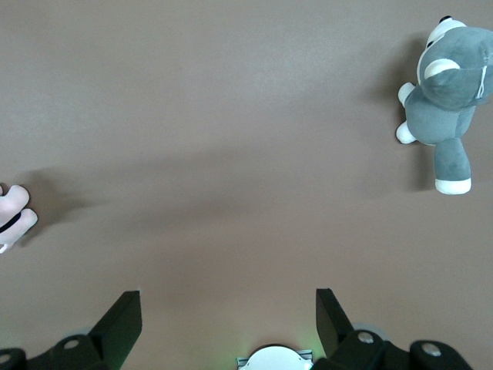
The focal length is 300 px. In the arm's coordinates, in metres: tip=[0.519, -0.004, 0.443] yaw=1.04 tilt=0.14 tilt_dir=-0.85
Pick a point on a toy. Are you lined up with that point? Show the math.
Toy: pixel (454, 73)
Where the gripper would land: (250, 160)
Error right in the picture ≈ 0.287 m
Error up in the picture ≈ 0.143 m
Picture right, in the arm's axes = (cos(yaw), sin(yaw)) = (cos(1.04), sin(1.04)) = (0.506, 0.862)
Picture up, in the arm's axes = (-sin(yaw), cos(yaw)) = (-0.862, 0.506)
Move = error right × picture right + error up × picture up = 0.287 × (0.506, 0.862) + 0.143 × (-0.862, 0.506) = (0.022, 0.320) m
Target = tip + move = (0.519, -0.004) + (0.022, 0.320) = (0.541, 0.316) m
Length of the move = √(0.022² + 0.320²) = 0.321 m
Lined up (within 0.02 m)? 0.321 ≥ 0.02, so no
